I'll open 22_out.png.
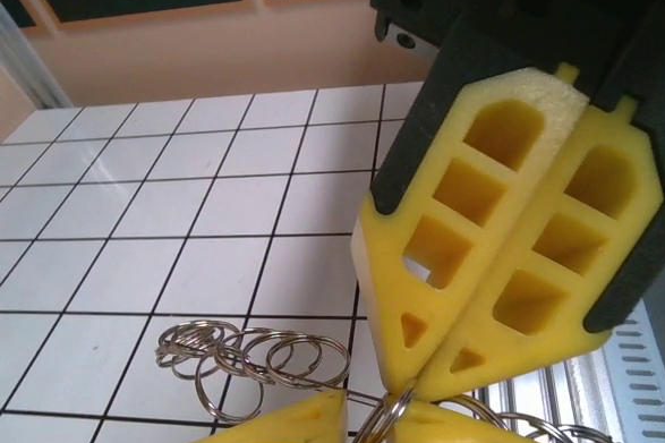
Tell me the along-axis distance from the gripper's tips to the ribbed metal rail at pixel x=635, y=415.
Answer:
0.158 m
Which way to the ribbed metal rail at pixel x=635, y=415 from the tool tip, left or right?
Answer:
Right
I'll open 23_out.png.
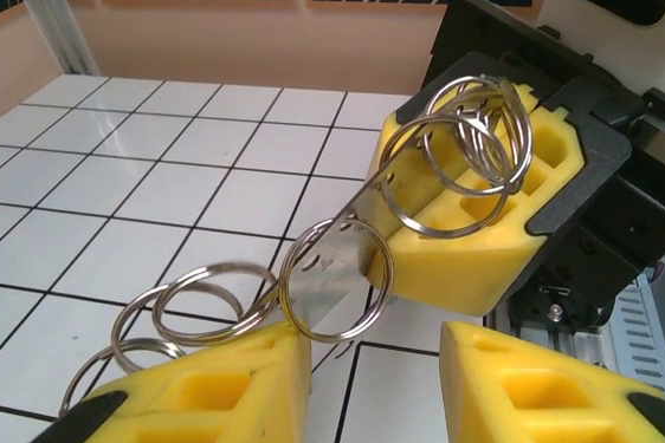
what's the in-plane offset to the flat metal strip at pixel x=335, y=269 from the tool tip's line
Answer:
Left: 0.008 m / up: 0.010 m
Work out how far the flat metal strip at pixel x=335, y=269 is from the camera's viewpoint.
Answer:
0.098 m
